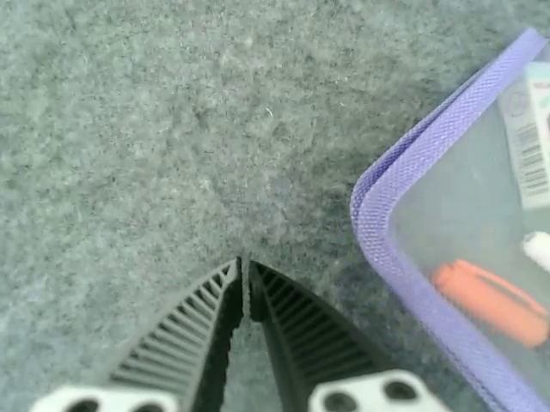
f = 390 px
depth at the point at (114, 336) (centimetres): 14.5
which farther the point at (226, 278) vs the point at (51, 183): point at (51, 183)
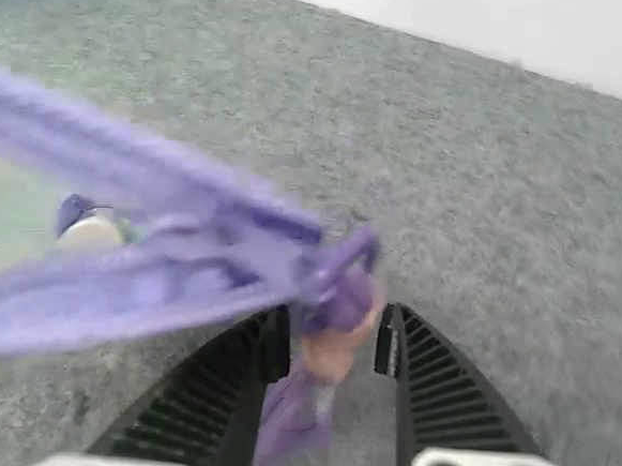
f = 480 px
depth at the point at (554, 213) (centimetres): 30.2
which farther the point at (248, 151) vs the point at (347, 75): point at (347, 75)
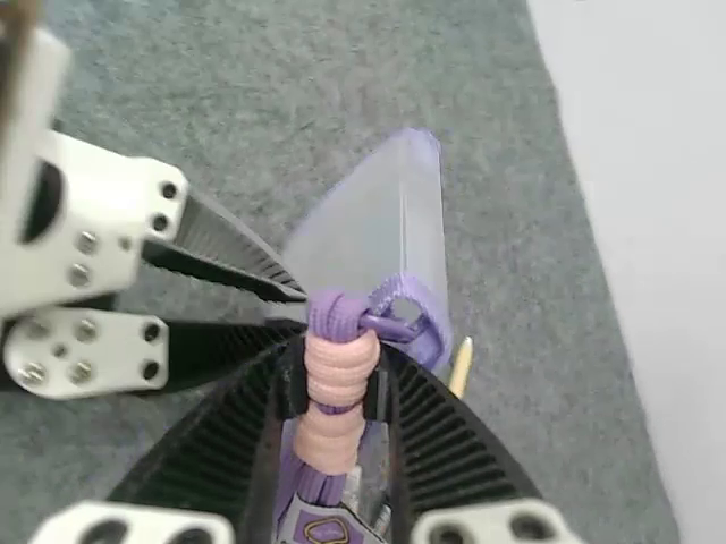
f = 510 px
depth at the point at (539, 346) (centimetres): 45.1
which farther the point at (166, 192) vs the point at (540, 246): point at (540, 246)
